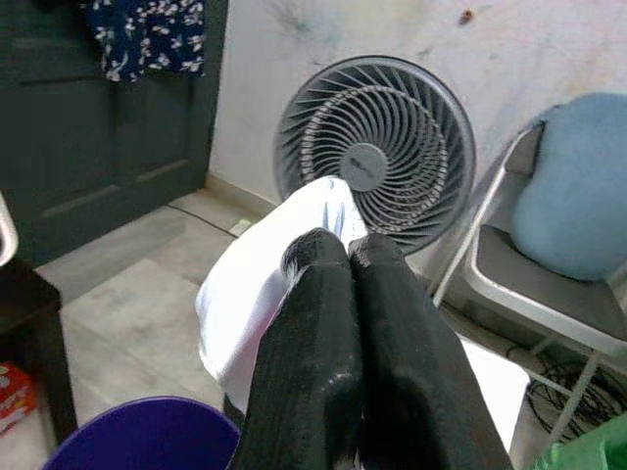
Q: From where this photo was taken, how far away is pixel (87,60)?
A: The image puts pixel (87,60) at a depth of 0.958 m.
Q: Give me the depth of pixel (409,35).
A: The camera is separated from pixel (409,35) by 1.103 m.
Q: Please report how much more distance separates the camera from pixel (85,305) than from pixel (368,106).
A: The distance from the camera to pixel (85,305) minus the distance to pixel (368,106) comes out to 0.536 m.
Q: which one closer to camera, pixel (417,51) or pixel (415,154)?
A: From the camera's viewpoint, the closer of pixel (417,51) and pixel (415,154) is pixel (415,154).
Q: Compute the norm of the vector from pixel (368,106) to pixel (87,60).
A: The 3D distance between pixel (368,106) and pixel (87,60) comes to 0.808 m.
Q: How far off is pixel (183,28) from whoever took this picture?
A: The camera sees pixel (183,28) at a depth of 1.071 m.
